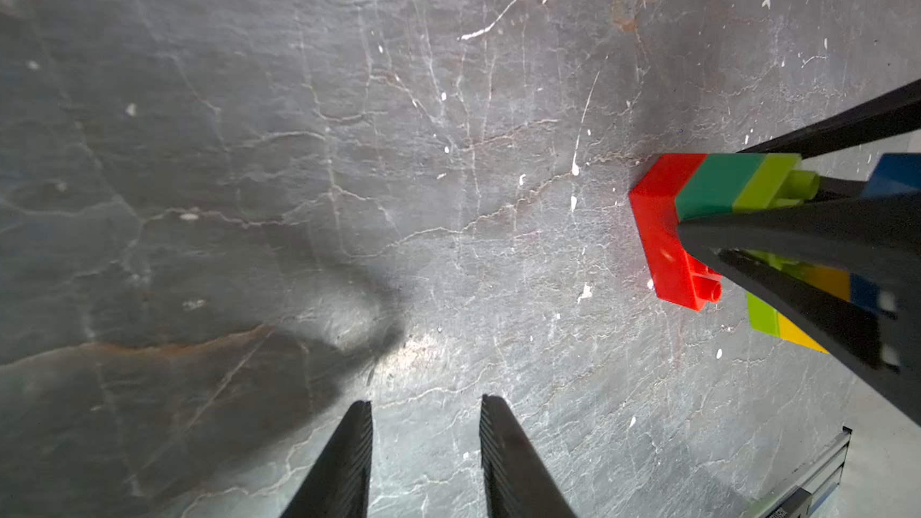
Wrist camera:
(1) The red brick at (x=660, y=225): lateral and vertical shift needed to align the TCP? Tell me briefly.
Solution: It needs 10.4 cm to the right and 1.5 cm up.
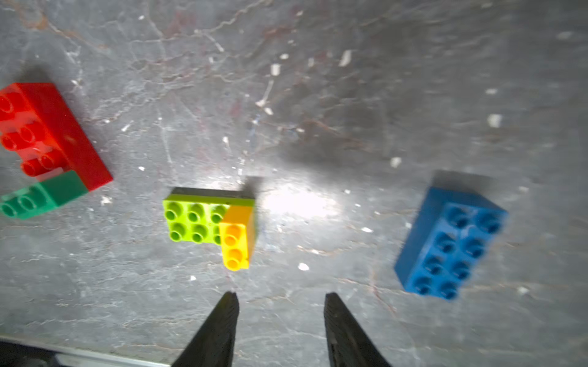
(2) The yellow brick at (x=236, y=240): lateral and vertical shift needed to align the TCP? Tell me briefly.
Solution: It needs 2.9 cm to the left and 0.5 cm up.
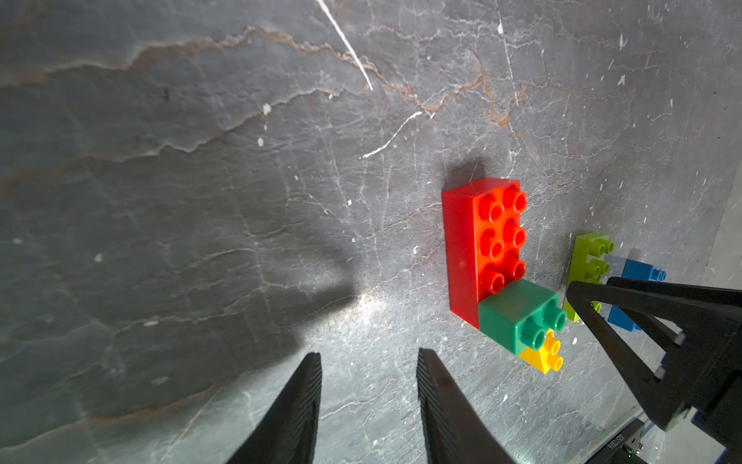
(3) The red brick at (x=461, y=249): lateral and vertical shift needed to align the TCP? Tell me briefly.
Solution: It needs 4.3 cm to the right and 2.3 cm up.
